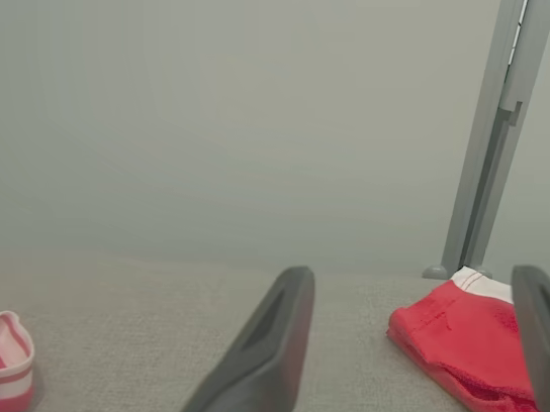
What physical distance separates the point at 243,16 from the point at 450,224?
1.246 ft

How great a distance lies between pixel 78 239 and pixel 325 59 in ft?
1.281

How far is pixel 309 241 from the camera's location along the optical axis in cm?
70.7

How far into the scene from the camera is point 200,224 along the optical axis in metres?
0.707

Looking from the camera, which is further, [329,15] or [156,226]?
[156,226]

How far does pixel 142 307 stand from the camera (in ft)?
1.184

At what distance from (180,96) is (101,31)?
103 millimetres

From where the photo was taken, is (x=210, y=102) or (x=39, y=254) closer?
(x=39, y=254)

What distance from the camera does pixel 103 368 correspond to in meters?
0.301

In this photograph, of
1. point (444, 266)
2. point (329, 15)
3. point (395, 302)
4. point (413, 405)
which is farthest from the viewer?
point (444, 266)

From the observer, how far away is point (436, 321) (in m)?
0.328

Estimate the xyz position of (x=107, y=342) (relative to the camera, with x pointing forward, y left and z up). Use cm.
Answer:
(32.3, 9.3, -8.0)

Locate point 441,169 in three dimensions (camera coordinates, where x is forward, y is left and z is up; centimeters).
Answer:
(65.2, -22.1, 5.0)

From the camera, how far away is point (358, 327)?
0.343m

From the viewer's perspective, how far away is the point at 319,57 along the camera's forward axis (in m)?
0.613

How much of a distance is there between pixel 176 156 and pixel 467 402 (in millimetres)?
497

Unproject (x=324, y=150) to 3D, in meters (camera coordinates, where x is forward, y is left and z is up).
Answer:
(0.657, -0.063, 0.071)

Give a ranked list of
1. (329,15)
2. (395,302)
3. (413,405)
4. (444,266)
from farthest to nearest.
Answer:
1. (444,266)
2. (329,15)
3. (395,302)
4. (413,405)

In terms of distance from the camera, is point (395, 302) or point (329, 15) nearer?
point (395, 302)

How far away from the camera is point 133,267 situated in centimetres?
41.8

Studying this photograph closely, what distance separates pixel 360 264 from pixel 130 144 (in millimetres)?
330

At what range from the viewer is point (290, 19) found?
0.599m

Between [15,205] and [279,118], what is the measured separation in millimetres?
338
